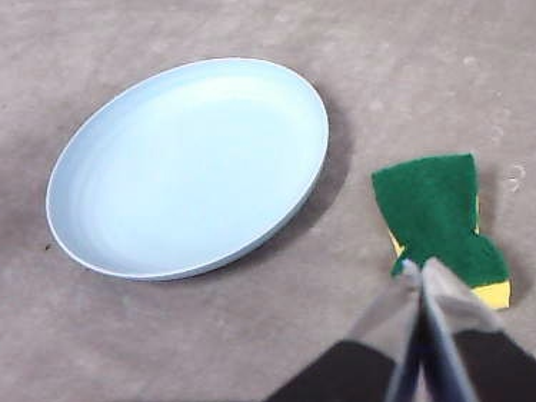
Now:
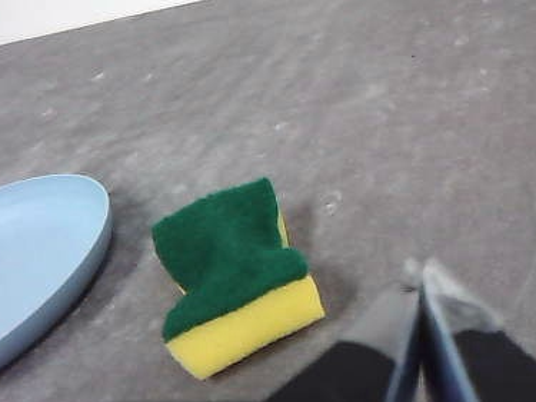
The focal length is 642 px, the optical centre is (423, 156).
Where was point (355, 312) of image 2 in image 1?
[530, 304]
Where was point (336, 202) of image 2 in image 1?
[519, 179]
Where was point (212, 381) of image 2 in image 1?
hidden
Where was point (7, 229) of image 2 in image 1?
[227, 100]
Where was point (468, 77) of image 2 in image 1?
out of view
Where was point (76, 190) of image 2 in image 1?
[290, 86]
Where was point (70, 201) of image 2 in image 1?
[284, 93]
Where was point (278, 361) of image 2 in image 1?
hidden
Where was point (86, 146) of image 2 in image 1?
[283, 14]
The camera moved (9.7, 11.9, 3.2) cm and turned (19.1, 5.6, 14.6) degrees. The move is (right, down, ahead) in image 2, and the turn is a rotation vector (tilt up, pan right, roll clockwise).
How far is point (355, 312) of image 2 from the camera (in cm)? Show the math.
Match in image 1: (530, 304)
Lens distortion: small
With the camera's turn undone = (530, 304) rotated by (-19.1, -5.6, -14.6) degrees = (544, 521)
Shift in y = 521 − 312 = 209 px
Pixels from centre = 521 − 156 = 365 px
Depth = (focal length × move down − pixels from centre × move ahead) / shift = (642 × 11.9 − 365 × 3.2) / 209 = (7639.8 − 1168) / 209 = 6471.8 / 209 = 31.0 cm
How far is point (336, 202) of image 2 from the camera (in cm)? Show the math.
Match in image 1: (519, 179)
Lens distortion: small
With the camera's turn undone = (519, 179) rotated by (-19.1, -5.6, -14.6) degrees = (491, 381)
Shift in y = 381 − 202 = 179 px
Pixels from centre = 381 − 156 = 225 px
Depth = (focal length × move down − pixels from centre × move ahead) / shift = (642 × 11.9 − 225 × 3.2) / 179 = (7639.8 − 720) / 179 = 6919.8 / 179 = 38.7 cm
